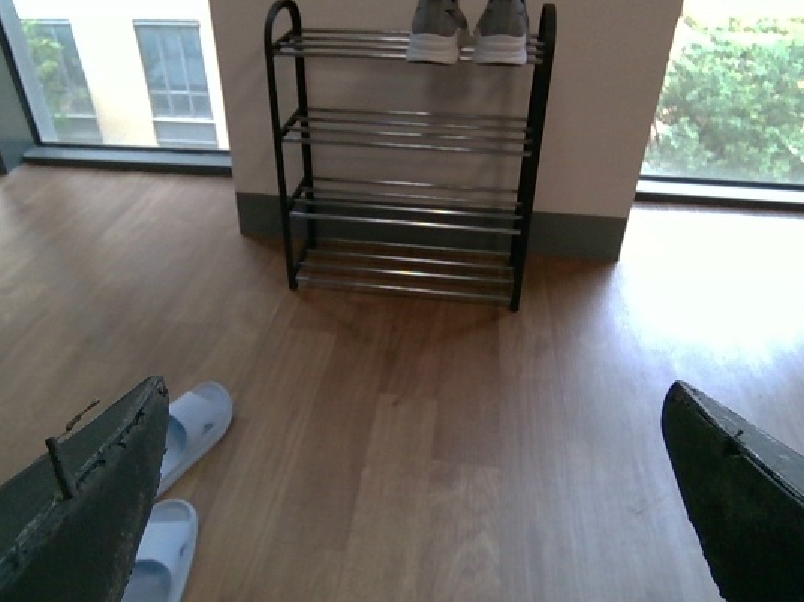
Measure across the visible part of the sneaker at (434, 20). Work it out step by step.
Actual size ≈ 9.5 cm
Opposite edges: (413, 16), (467, 27)
Apparent size = √((467 − 413)² + (27 − 16)²) = 55 px
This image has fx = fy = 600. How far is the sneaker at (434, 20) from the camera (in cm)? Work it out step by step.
Depth = focal length × actual size ÷ apparent size = 600 × 9.5 ÷ 55 = 103.6 cm
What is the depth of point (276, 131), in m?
1.17
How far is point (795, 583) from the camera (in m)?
0.07
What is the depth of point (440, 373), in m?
0.99
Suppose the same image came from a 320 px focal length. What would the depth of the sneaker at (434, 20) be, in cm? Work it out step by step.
Depth = focal length × actual size ÷ apparent size = 320 × 9.5 ÷ 55 = 55.3 cm
